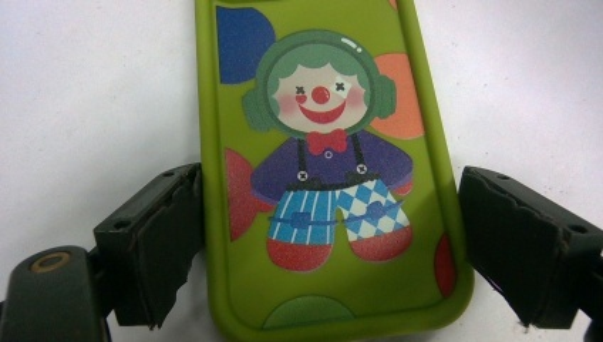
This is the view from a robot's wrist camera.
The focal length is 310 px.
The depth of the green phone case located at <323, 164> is 9.4 cm.
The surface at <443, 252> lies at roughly 8.9 cm from the camera.
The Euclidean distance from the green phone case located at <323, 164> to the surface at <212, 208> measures 3.5 cm.
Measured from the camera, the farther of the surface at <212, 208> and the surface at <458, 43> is the surface at <458, 43>.
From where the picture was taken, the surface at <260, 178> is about 9.2 cm away.
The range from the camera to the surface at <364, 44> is 10.4 cm.
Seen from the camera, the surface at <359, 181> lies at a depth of 9.3 cm.
